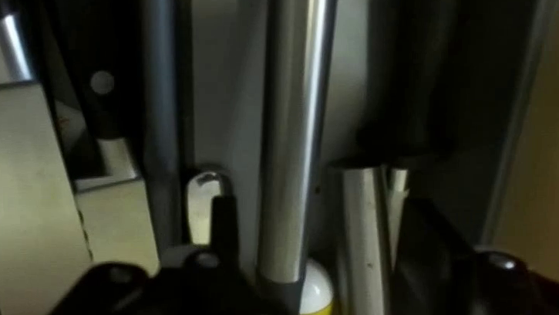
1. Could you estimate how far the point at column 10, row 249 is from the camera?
about 0.179 meters
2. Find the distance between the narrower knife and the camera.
about 0.191 meters
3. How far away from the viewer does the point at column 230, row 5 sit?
about 0.188 meters
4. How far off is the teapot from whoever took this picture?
not in the image
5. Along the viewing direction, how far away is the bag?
can't see any bag
